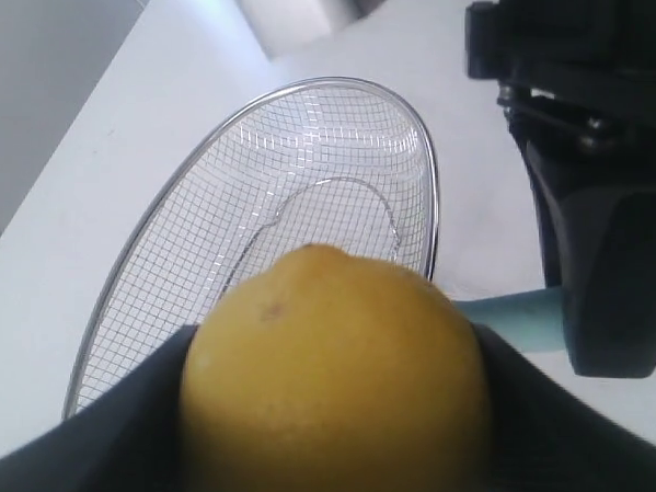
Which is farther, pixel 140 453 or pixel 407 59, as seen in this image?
pixel 407 59

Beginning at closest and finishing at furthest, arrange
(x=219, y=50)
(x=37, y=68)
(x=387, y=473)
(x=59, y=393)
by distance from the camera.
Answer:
(x=387, y=473) < (x=59, y=393) < (x=219, y=50) < (x=37, y=68)

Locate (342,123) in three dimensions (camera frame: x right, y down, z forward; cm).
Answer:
(1.0, -8.7, 37.8)

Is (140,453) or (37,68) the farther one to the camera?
(37,68)

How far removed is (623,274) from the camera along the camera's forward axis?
0.403 feet

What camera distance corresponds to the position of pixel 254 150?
0.405 meters

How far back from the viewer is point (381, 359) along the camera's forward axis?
83 mm

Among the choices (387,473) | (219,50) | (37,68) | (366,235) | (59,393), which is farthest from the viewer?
(37,68)

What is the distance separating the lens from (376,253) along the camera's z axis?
0.363 meters

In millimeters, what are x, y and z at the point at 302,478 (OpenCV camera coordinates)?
(-3, 32, 76)

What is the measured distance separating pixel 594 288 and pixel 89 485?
110 millimetres

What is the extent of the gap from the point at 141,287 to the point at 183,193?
0.073 meters

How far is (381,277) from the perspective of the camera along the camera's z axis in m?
0.096

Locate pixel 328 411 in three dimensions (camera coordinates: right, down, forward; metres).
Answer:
(0.000, 0.023, 0.078)

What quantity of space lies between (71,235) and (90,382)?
217 millimetres

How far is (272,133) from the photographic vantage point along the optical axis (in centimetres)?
39.9

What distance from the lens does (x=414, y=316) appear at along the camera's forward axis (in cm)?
9.1

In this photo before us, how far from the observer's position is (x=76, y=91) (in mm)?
972

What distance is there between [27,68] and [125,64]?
15.04 inches

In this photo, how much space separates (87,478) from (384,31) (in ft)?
1.502

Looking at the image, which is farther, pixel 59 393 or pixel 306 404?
pixel 59 393

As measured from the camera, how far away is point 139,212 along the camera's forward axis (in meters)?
0.488

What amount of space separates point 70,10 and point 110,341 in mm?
792
